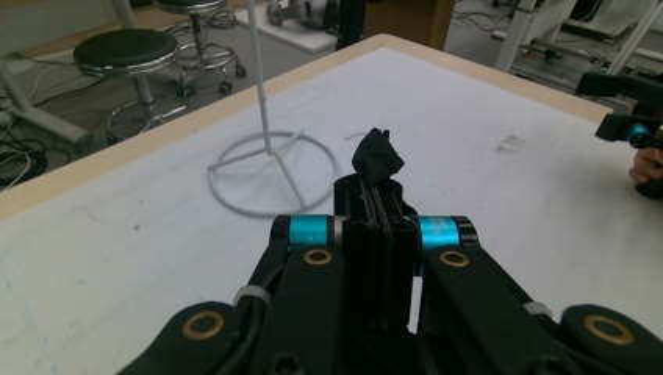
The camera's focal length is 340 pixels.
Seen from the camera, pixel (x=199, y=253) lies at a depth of twenty-nine centimetres.
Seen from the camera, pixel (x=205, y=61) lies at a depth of one hundred seventy-six centimetres.
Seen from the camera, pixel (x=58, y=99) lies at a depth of one hundred sixty-one centimetres.
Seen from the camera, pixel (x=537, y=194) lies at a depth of thirty-six centimetres.
